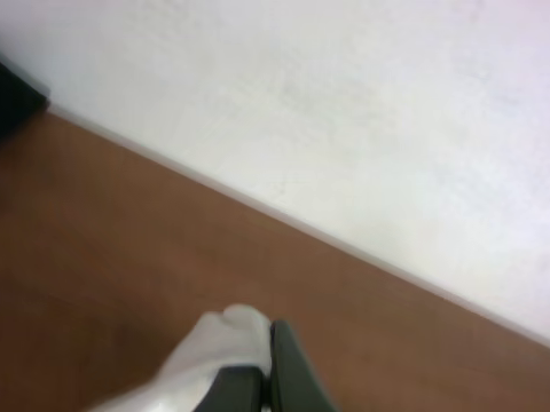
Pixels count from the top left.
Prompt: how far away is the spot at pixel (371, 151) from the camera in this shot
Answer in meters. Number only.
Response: 0.312

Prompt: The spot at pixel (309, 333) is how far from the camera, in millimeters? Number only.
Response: 319

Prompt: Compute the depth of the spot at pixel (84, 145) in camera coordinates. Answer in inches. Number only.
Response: 13.0

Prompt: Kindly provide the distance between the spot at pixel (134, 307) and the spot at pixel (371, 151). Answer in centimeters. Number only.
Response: 22.1

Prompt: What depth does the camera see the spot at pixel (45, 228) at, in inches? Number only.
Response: 10.5

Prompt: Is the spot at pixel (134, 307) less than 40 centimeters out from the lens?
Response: yep

